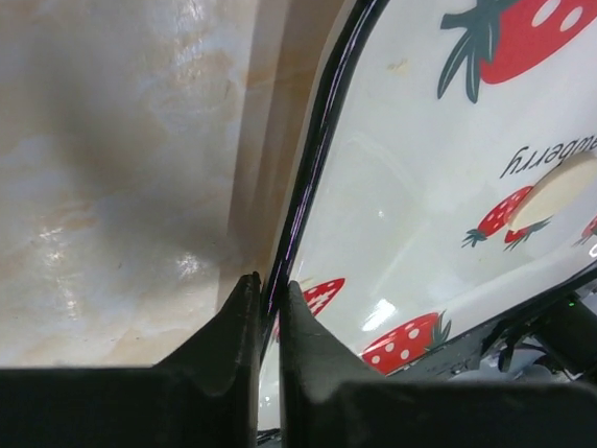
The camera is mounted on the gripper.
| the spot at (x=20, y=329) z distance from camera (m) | 0.114 |
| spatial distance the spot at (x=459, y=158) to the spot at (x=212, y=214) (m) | 0.099 |
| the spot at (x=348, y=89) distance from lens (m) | 0.113 |
